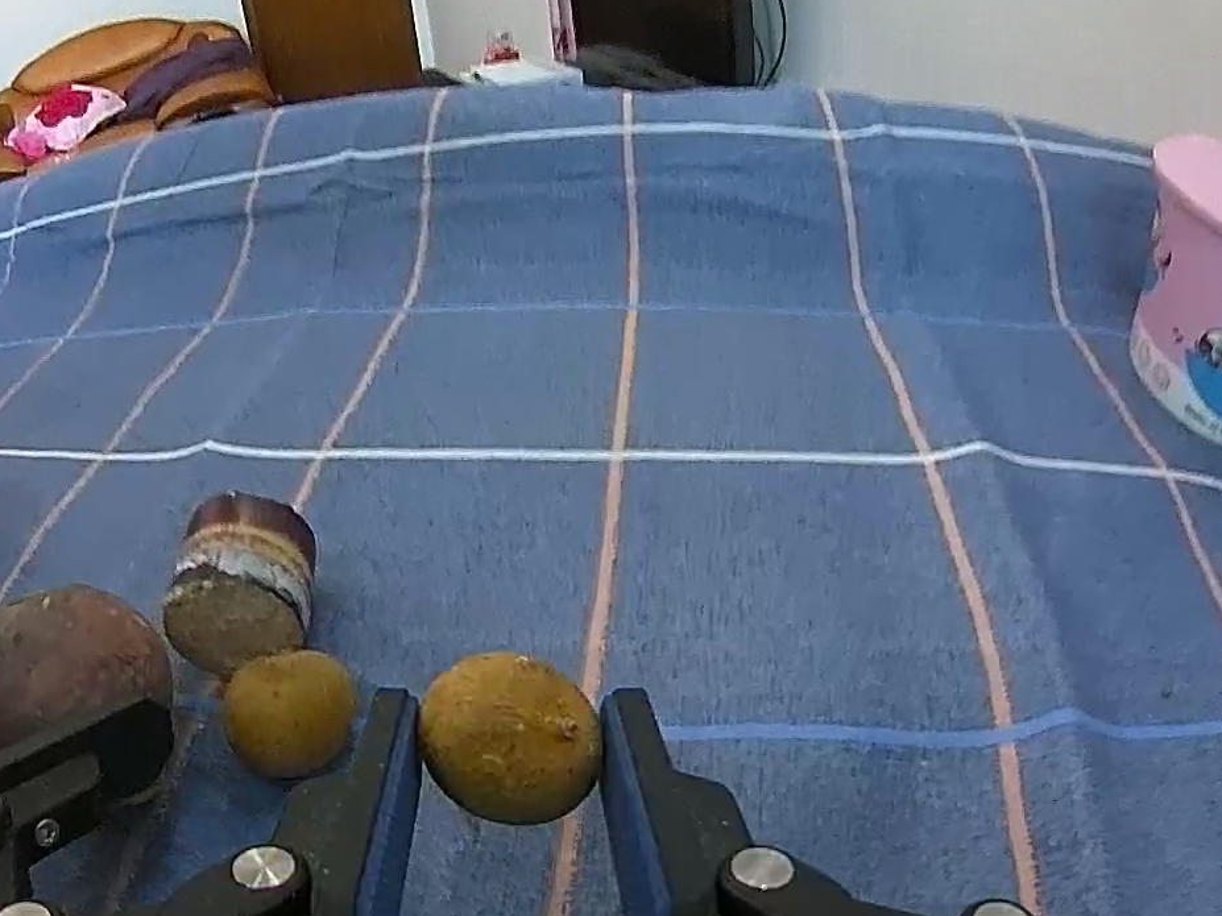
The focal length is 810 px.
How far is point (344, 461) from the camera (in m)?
0.240
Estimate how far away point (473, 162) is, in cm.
32.9
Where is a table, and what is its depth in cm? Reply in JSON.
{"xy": [758, 282], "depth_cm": 29.3}
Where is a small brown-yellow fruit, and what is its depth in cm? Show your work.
Position in the image: (510, 737)
Edges: (421, 738), (600, 738)
Size in pixels = 600 - 421 = 179 px
Actual size ≈ 2.5 cm
Distance = focal length · actual size / size in pixels = 810 · 2.5 / 179 = 11.3 cm
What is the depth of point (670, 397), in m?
0.246
